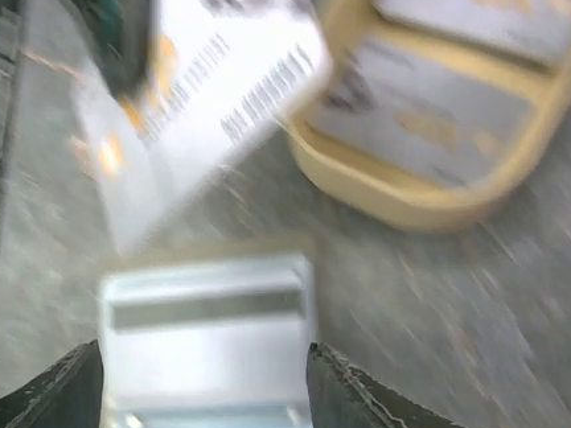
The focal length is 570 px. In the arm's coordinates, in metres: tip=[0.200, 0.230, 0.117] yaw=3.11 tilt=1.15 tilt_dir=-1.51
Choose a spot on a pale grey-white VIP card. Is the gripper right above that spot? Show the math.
Pale grey-white VIP card: pixel (514, 11)
Going straight down, the gripper lands at: (251, 386)
Offset right in the image ≈ 0.120 m
Offset up in the image ≈ 0.162 m
Image right, in the arm's axes = (cos(yaw), sin(yaw)) = (cos(3.11), sin(3.11)) = (-1.000, 0.032)
Image up, in the arm's axes = (-sin(yaw), cos(yaw)) = (-0.032, -1.000)
Move = offset right · image right + offset up · image up = 0.120 · (-1.000, 0.032) + 0.162 · (-0.032, -1.000) = (-0.125, -0.158) m
Goal = tip + move = (0.200, 0.230) + (-0.125, -0.158) = (0.075, 0.072) m
Distance to move = √((-0.125)² + (-0.158)²) = 0.201 m
Lined up (within 0.02 m)? 0.201 ≥ 0.02, so no
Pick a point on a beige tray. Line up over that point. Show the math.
Beige tray: pixel (401, 198)
Going straight down, the gripper lands at: (251, 386)
Offset right in the image ≈ 0.061 m
Offset up in the image ≈ 0.066 m
Image right, in the arm's axes = (cos(yaw), sin(yaw)) = (cos(3.11), sin(3.11)) = (-1.000, 0.032)
Image up, in the arm's axes = (-sin(yaw), cos(yaw)) = (-0.032, -1.000)
Move = offset right · image right + offset up · image up = 0.061 · (-1.000, 0.032) + 0.066 · (-0.032, -1.000) = (-0.063, -0.064) m
Goal = tip + move = (0.200, 0.230) + (-0.063, -0.064) = (0.137, 0.166) m
Distance to move = √((-0.063)² + (-0.064)²) = 0.090 m
Lined up before moving (within 0.02 m)? 0.090 ≥ 0.02, so no
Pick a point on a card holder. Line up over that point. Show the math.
Card holder: pixel (420, 139)
Going straight down, the gripper lands at: (251, 386)
Offset right in the image ≈ 0.077 m
Offset up in the image ≈ 0.109 m
Image right, in the arm's axes = (cos(yaw), sin(yaw)) = (cos(3.11), sin(3.11)) = (-1.000, 0.032)
Image up, in the arm's axes = (-sin(yaw), cos(yaw)) = (-0.032, -1.000)
Move = offset right · image right + offset up · image up = 0.077 · (-1.000, 0.032) + 0.109 · (-0.032, -1.000) = (-0.080, -0.107) m
Goal = tip + move = (0.200, 0.230) + (-0.080, -0.107) = (0.120, 0.123) m
Distance to move = √((-0.080)² + (-0.107)²) = 0.134 m
Lined up before moving (within 0.02 m)? 0.134 ≥ 0.02, so no
